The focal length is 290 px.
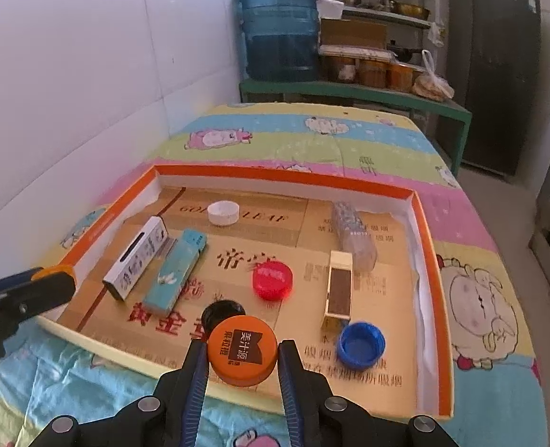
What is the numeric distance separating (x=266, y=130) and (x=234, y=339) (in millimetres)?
466

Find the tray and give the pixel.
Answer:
[279, 173]

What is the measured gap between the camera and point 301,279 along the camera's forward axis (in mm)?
223

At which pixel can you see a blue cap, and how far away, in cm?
(361, 345), 17.4 cm

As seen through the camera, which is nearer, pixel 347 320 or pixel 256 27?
pixel 347 320

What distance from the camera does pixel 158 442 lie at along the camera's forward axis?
0.057 metres

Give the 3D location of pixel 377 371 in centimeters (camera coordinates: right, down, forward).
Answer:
(6.9, 9.2, 16.3)

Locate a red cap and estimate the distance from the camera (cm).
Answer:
(272, 280), 20.7 cm

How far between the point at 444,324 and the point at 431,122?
233.4 centimetres

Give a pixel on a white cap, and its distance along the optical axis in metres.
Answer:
(223, 212), 0.278 metres

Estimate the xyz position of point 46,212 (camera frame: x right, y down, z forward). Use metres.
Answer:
(-0.266, -0.025, 0.268)

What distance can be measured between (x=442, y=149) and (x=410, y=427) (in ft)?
7.626

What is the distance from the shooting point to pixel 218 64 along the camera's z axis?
74.2 centimetres

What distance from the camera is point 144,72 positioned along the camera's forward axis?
0.431 meters

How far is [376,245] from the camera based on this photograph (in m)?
0.257

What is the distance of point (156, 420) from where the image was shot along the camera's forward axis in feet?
0.205

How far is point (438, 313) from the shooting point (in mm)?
170

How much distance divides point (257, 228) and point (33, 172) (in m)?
0.264

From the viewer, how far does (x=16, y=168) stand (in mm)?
220

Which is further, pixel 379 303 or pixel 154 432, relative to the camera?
pixel 379 303

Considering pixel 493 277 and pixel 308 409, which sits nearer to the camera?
pixel 308 409
